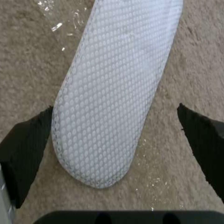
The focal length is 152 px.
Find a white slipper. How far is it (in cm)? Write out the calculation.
Position in the image: (117, 93)
Endpoints: (68, 69), (153, 99)
Size in the image = sqrt((153 - 68)**2 + (99 - 69)**2) = 90 px
Real size ~ 8.5 cm
Depth = focal length * real size / size in the image = 152 * 8.5 / 90 = 14.4 cm
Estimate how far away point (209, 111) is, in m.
0.207
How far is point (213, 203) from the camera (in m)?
0.191
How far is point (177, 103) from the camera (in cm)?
18.1
